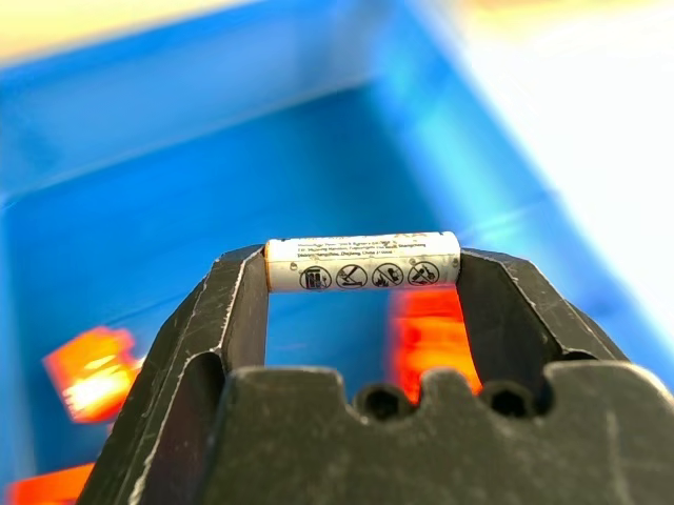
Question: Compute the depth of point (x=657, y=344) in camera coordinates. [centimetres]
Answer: 15 centimetres

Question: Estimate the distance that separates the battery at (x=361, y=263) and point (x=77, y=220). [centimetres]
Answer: 18 centimetres

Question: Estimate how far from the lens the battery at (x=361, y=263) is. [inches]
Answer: 4 inches

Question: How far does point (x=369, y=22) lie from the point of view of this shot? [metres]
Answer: 0.21 metres

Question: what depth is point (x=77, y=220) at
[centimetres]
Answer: 21 centimetres

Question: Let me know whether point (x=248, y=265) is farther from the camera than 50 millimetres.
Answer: yes

